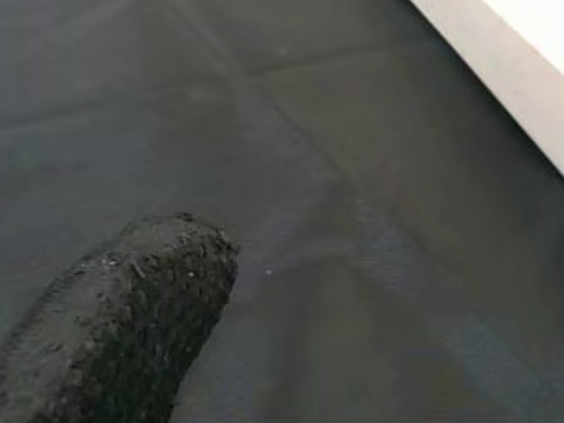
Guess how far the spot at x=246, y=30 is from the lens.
Approximately 36.3 cm.
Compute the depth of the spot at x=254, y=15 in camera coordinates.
Approximately 37.7 cm.
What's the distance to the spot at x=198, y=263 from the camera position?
Approximately 9.3 cm.
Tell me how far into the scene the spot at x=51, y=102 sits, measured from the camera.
Approximately 30.0 cm.
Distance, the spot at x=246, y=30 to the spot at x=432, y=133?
Approximately 12.4 cm.
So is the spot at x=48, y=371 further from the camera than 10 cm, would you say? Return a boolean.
False
